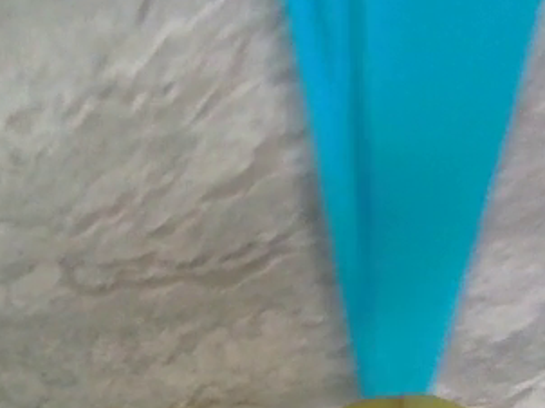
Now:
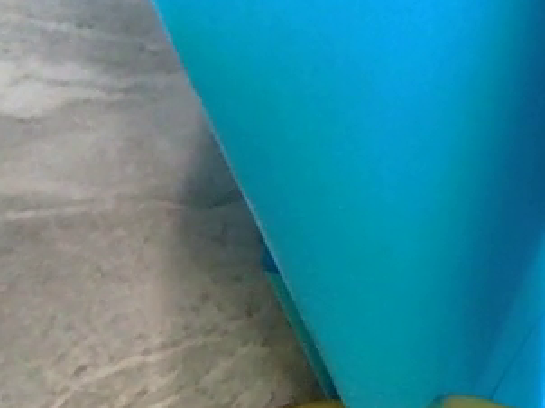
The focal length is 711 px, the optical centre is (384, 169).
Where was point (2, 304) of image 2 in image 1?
out of view
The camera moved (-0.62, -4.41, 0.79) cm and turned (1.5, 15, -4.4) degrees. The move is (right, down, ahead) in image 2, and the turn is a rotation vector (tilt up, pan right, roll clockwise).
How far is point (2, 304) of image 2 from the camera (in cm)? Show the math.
In image 1: out of view, so can't triangulate
Depth by eye ≈ 6.3 cm
